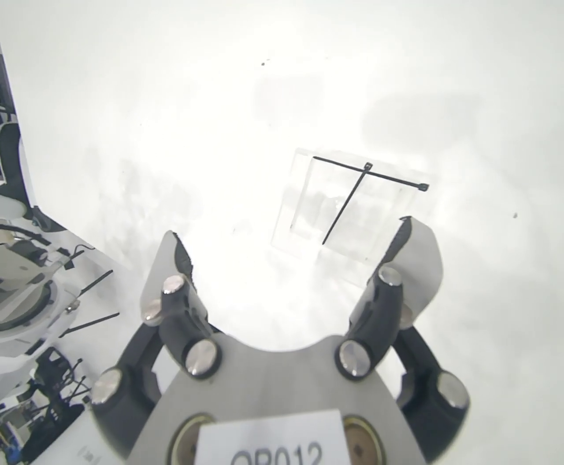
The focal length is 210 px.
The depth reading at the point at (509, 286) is 16.0 cm.
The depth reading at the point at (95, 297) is 203.2 cm.
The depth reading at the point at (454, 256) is 17.0 cm.
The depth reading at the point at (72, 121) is 33.4 cm.
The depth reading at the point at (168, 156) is 26.7 cm.
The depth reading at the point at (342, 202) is 19.4 cm.
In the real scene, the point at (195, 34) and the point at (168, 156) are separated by 14.0 cm, point to point.
